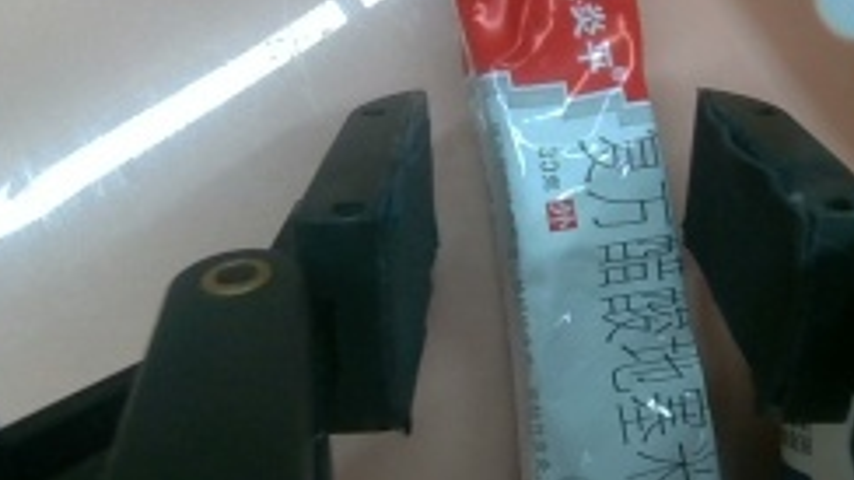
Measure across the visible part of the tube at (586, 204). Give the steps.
Actual span ≈ 2.2 cm
Opposite edges: (496, 215), (666, 195)
Span in the image = √((666 - 496)² + (215 - 195)²) = 171 px
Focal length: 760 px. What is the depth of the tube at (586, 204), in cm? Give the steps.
Distance from the camera = focal length × actual span / span in the image = 760 × 2.2 / 171 = 9.8 cm
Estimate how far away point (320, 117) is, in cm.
10.9
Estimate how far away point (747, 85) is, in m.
0.114
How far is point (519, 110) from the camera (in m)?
0.095
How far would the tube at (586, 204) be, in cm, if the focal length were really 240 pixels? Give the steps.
Distance from the camera = focal length × actual span / span in the image = 240 × 2.2 / 171 = 3.1 cm
